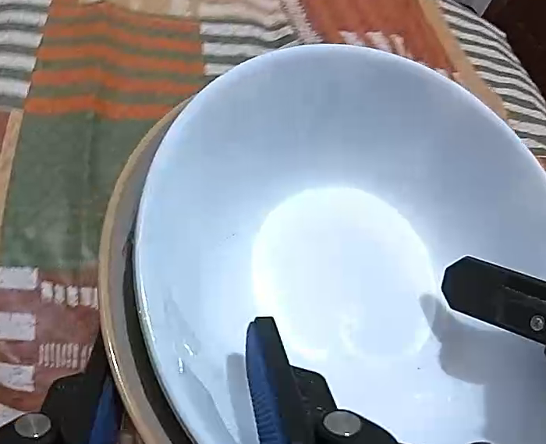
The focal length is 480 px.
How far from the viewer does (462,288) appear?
0.503ft

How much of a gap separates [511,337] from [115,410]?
0.447ft

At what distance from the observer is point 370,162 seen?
17.1 centimetres

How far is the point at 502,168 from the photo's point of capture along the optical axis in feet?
0.528

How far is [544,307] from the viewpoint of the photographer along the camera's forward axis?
129 mm

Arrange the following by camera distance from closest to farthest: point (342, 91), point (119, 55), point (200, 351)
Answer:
point (200, 351)
point (342, 91)
point (119, 55)

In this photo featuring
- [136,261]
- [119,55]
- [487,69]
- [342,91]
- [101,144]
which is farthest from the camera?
[487,69]

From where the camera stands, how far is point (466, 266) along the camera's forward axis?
152 millimetres

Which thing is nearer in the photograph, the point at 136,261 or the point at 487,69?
the point at 136,261

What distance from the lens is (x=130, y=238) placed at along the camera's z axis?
107mm

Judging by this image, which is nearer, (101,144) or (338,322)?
(338,322)

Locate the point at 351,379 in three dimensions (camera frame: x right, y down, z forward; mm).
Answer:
(27, 51, 149)

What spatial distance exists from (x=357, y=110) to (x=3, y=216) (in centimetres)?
17.5

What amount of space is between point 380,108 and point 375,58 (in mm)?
18

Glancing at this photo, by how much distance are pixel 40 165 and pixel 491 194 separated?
21.9 cm

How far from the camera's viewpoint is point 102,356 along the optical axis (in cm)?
9.7

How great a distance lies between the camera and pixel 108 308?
0.316 feet

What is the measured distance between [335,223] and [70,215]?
138 millimetres

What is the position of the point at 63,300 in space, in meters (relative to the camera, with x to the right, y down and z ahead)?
(-0.096, 0.037, 0.206)

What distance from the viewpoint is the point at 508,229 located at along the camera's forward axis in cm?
16.3

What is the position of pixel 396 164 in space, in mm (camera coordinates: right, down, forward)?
(46, -21, 172)

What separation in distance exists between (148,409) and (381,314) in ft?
0.314

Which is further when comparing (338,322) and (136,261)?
(338,322)
